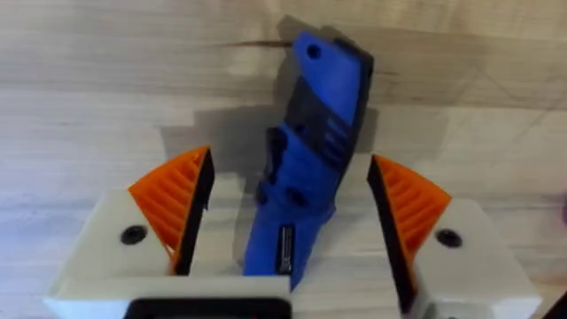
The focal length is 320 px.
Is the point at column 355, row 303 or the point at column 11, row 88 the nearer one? point at column 11, row 88
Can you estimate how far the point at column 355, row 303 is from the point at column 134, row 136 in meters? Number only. 0.265
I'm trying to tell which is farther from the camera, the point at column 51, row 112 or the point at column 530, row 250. point at column 530, row 250
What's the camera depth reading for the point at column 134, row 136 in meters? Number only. 0.208
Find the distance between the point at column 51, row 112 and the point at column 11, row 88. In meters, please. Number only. 0.023
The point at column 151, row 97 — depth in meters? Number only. 0.197
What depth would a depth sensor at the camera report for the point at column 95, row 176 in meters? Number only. 0.220
